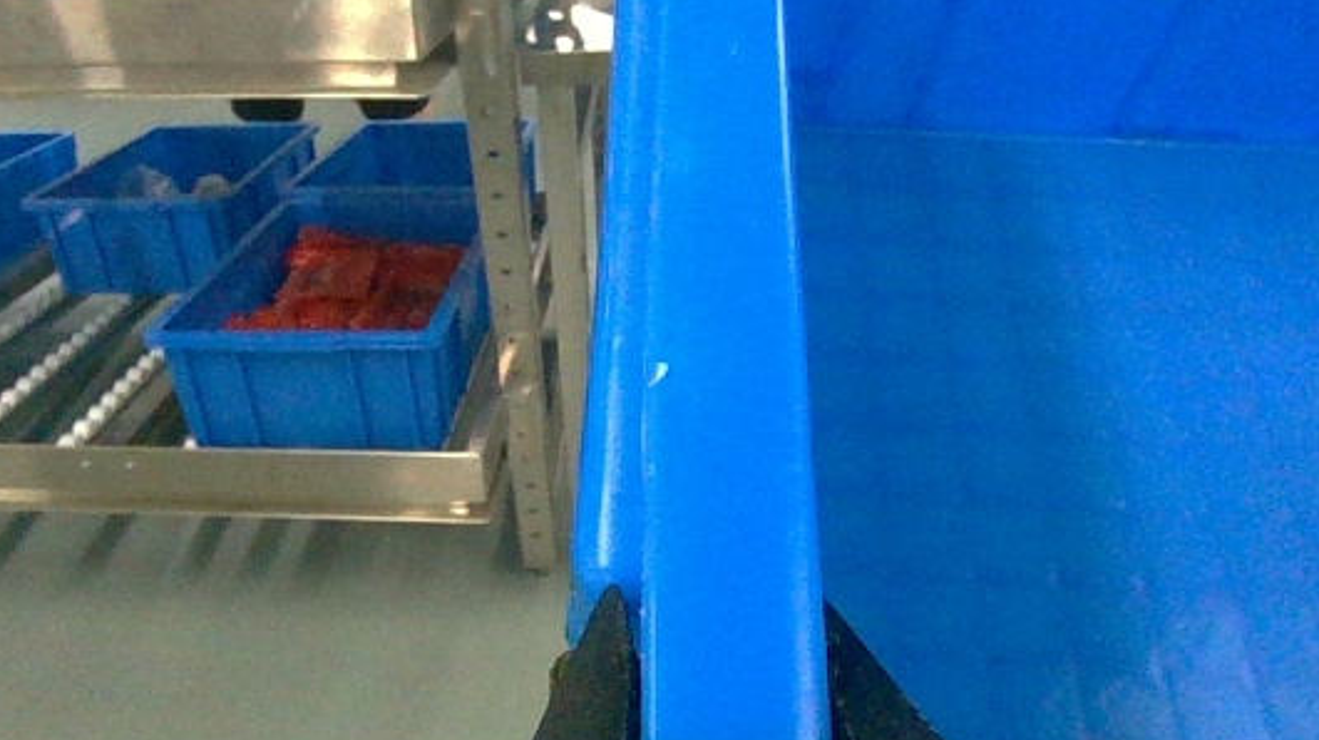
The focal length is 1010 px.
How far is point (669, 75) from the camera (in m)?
0.112
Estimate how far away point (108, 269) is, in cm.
157.1
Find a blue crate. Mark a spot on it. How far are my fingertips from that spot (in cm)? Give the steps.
Where the fingertips would meet: pixel (698, 619), depth ≈ 10.0 cm
Blue crate: pixel (117, 247), depth ≈ 155.6 cm
Forward = object depth − fingertip depth = 155.6 − 10.0 = 145.6 cm
Right of the fingertips ≈ -77.5 cm
Down from the fingertips ≈ -24.9 cm
Straight-line distance = √(forward² + right² + down²) = √(145.6² + (-77.5)² + (-24.9)²) = 166.8 cm
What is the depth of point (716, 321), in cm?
9.5
